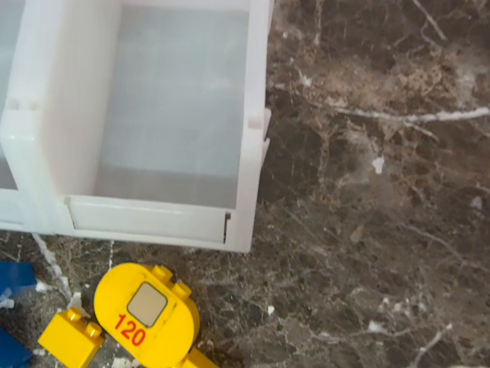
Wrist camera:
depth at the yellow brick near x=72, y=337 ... 8.6in
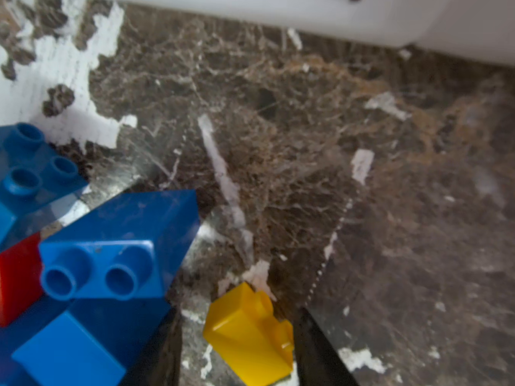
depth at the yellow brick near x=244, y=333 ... 3.7in
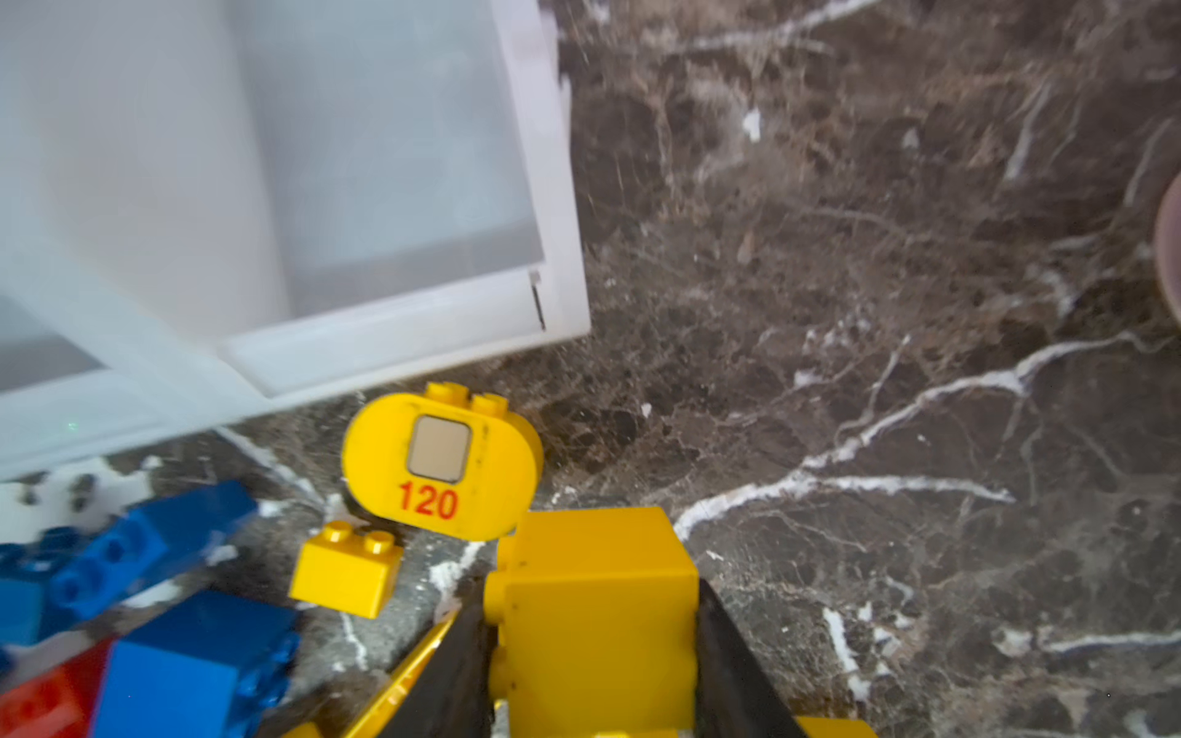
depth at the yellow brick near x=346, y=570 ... 5.9in
